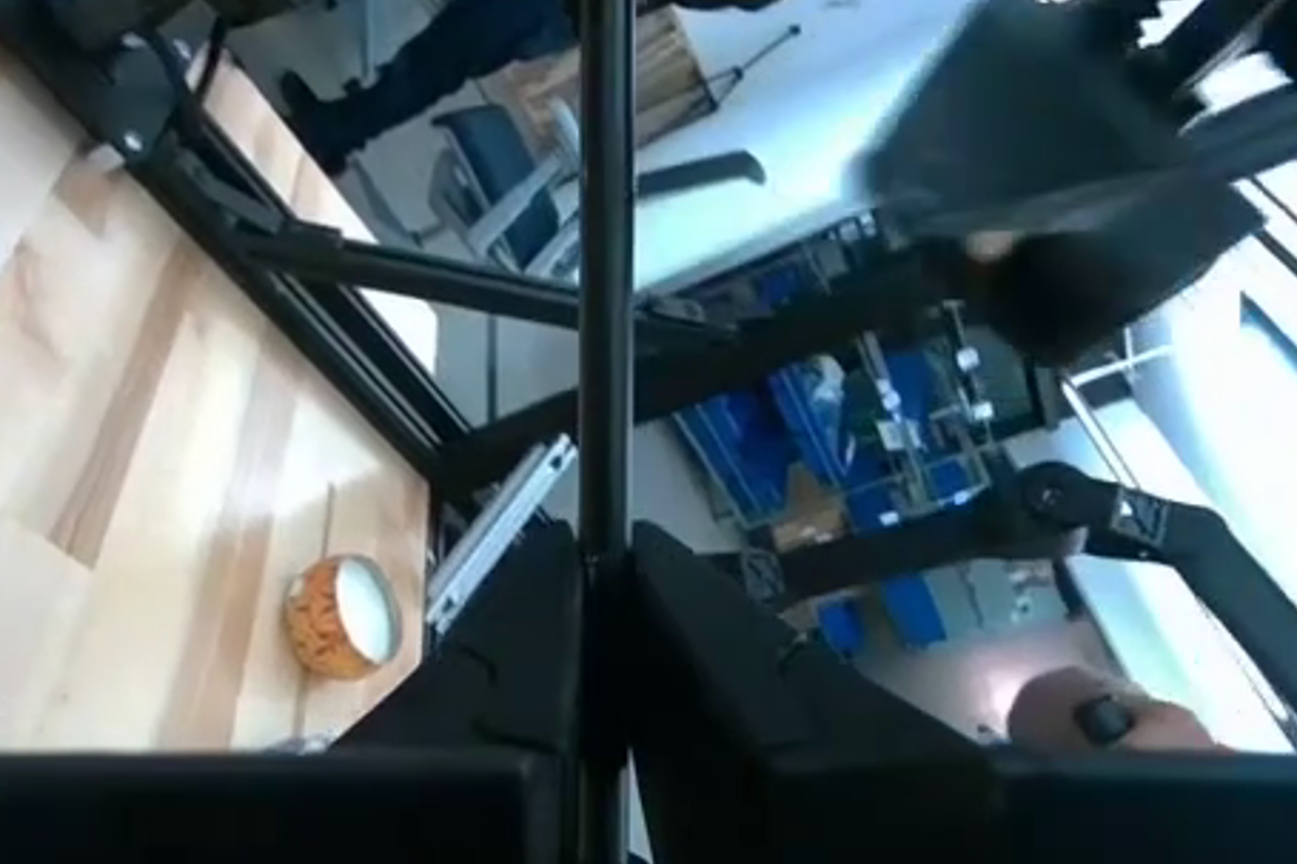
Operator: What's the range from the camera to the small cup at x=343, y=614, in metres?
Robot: 0.44 m
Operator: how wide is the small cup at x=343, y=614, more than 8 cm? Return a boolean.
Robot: False
